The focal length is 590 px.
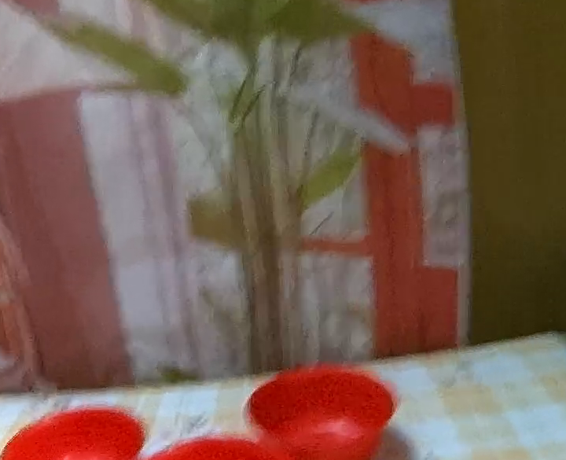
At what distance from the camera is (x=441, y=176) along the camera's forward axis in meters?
0.624

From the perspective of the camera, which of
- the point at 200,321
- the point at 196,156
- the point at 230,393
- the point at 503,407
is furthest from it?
the point at 200,321

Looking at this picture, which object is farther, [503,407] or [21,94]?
[21,94]

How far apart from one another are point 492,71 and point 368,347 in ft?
1.134

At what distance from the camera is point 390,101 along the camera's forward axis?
1.986 ft

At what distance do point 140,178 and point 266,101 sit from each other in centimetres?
16.2

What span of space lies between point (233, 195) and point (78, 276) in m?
0.209

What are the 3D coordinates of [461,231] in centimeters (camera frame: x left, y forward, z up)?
(-20.0, 64.0, 0.5)

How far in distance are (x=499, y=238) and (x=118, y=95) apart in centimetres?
45.0

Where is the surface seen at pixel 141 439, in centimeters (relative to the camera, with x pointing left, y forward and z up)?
(10.7, 42.3, -16.1)

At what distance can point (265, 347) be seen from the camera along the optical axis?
0.680 meters

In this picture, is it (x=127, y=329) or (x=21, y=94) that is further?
(x=127, y=329)

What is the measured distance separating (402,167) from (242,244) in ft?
0.640

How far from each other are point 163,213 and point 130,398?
8.08 inches

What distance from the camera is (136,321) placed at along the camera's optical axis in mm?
679

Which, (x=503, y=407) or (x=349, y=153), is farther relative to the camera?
(x=349, y=153)

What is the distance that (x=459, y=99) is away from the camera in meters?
0.604

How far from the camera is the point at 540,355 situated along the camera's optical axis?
592 mm

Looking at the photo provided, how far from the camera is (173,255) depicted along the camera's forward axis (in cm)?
65.5

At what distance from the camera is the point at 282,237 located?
2.111ft

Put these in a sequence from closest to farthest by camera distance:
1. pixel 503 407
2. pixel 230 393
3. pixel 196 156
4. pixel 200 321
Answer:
pixel 503 407
pixel 230 393
pixel 196 156
pixel 200 321

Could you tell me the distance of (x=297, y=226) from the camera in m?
0.640

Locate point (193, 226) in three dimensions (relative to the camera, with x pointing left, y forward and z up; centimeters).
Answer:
(9.8, 64.5, 0.4)
